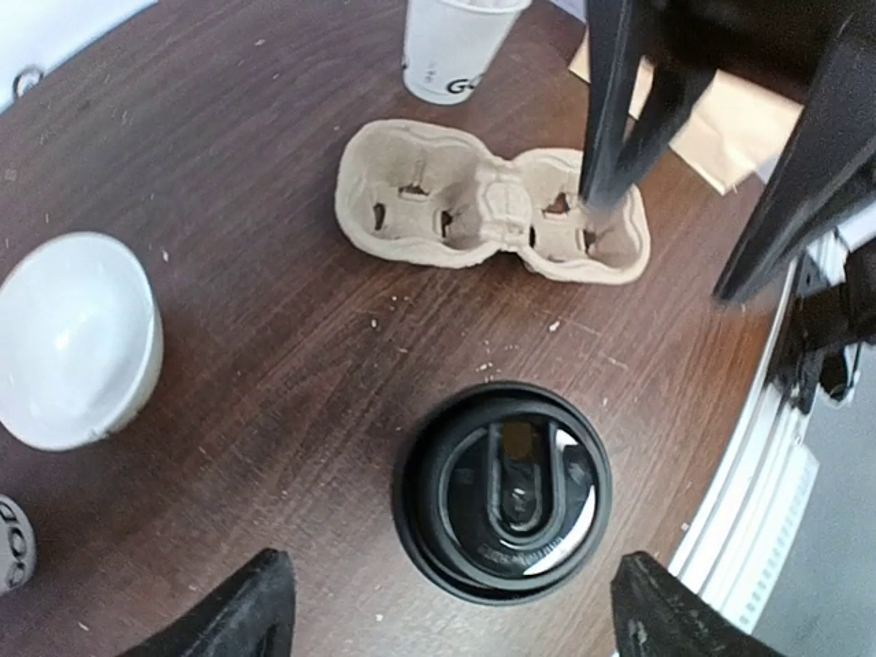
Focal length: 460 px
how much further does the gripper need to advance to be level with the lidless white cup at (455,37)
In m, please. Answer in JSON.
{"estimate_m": 0.276}

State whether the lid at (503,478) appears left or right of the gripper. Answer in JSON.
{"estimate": "right"}

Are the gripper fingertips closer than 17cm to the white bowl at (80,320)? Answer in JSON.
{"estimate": false}

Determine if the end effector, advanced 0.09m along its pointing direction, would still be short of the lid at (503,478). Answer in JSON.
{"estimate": false}

